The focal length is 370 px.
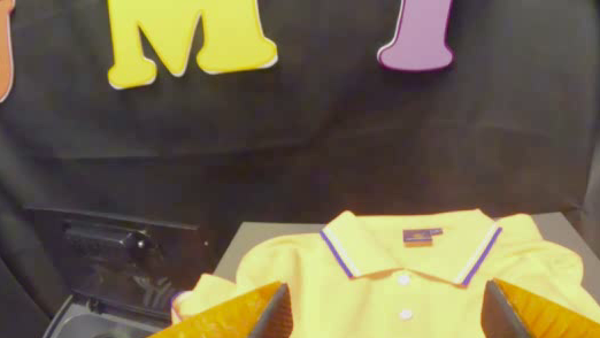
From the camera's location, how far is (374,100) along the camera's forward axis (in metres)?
0.64

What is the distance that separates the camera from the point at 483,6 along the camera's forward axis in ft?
1.70

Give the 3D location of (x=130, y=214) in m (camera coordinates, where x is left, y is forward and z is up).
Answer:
(0.439, 0.866, -0.135)

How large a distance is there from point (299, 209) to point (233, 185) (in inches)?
5.83

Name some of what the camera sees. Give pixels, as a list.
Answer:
- washing machine (79, 322)

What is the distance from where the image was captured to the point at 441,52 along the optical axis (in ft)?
1.88

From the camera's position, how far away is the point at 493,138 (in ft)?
2.03

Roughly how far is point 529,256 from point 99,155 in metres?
0.88

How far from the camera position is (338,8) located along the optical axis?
1.855ft

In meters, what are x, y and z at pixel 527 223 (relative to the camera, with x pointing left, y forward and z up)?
(-0.216, 0.308, -0.066)

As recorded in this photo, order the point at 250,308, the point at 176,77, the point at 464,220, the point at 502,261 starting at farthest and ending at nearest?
the point at 176,77 > the point at 464,220 > the point at 502,261 > the point at 250,308

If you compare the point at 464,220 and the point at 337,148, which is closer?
the point at 464,220

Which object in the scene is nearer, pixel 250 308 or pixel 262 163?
pixel 250 308

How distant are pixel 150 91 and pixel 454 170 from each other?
634 millimetres

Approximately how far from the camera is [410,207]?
2.360 feet

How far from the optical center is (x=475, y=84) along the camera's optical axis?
587 mm

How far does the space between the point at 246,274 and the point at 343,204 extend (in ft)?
1.58

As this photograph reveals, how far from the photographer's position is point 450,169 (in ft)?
2.19
